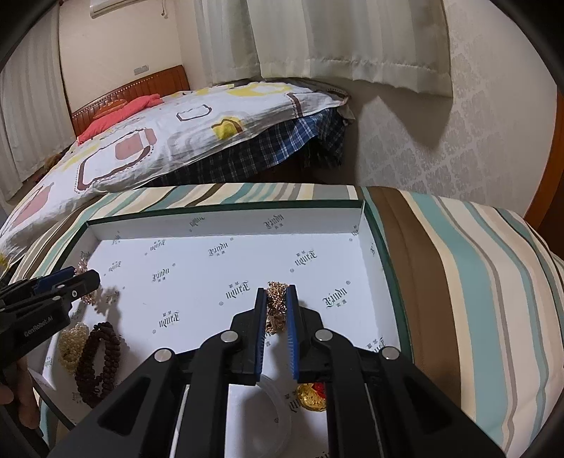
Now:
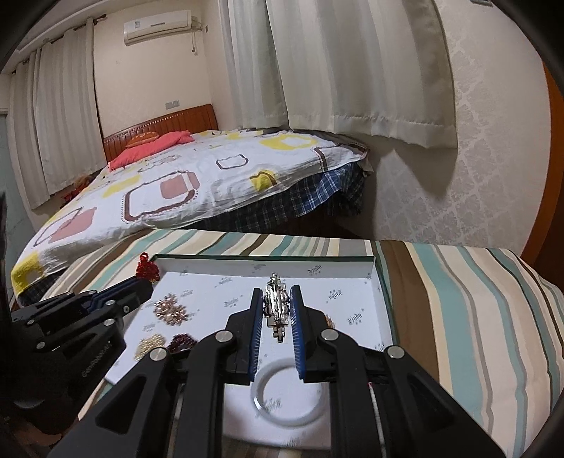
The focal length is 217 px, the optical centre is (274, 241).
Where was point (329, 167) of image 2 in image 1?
[303, 113]
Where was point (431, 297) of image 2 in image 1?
[445, 262]
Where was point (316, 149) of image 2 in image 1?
[289, 94]
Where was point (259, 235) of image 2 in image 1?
[214, 184]
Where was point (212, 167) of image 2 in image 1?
[172, 120]
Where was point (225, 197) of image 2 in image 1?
[182, 149]
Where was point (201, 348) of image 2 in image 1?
on the gripper
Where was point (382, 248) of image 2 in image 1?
[371, 196]
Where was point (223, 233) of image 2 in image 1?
[174, 187]
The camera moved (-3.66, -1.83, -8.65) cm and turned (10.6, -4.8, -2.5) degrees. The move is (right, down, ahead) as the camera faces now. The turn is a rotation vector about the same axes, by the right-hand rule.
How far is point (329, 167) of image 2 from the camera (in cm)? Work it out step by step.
Match in image 1: (303, 113)
Lens distortion: too large to triangulate
Estimated depth: about 73.2 cm
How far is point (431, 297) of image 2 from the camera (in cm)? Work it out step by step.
Match in image 1: (445, 262)
Lens distortion: too large to triangulate
Estimated depth: about 21.0 cm
